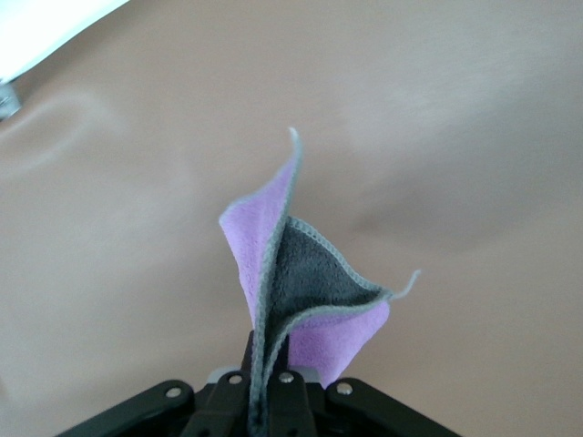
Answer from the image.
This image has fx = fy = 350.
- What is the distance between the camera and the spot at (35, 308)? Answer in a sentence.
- The spot at (35, 308) sits 22 in from the camera.
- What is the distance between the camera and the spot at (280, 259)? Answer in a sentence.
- The spot at (280, 259) sits 7 in from the camera.
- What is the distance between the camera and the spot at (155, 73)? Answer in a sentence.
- The spot at (155, 73) sits 18 in from the camera.
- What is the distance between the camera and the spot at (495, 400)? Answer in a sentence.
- The spot at (495, 400) sits 17 in from the camera.
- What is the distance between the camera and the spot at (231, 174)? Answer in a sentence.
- The spot at (231, 174) sits 18 in from the camera.
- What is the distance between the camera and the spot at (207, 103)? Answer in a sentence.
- The spot at (207, 103) sits 17 in from the camera.
